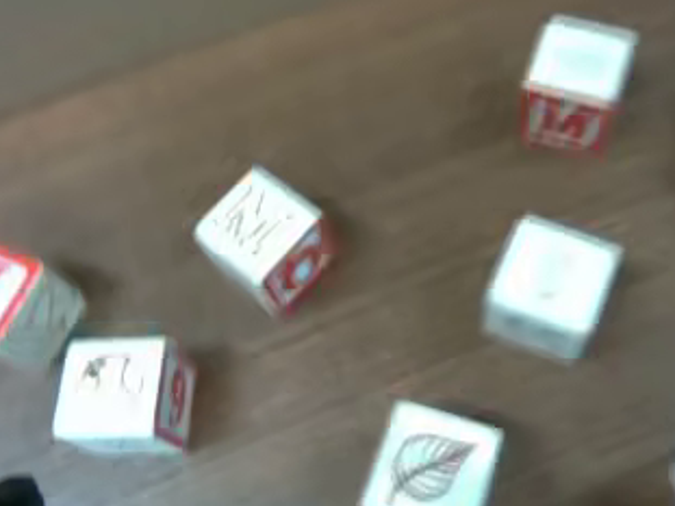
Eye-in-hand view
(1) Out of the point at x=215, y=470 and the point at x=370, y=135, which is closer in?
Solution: The point at x=215, y=470.
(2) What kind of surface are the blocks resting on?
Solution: A brown, wood-look surface
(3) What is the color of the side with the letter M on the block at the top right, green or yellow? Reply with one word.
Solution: Red
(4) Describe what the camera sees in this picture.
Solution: Several small, mostly white blocks are scattered apart from one another, some with red sides and some with printed drawings or letters. The view is slightly blurry, and a few of the blocks are cut off at the edges of the frame.
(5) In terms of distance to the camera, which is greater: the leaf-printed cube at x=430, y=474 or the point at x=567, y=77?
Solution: The point at x=567, y=77.
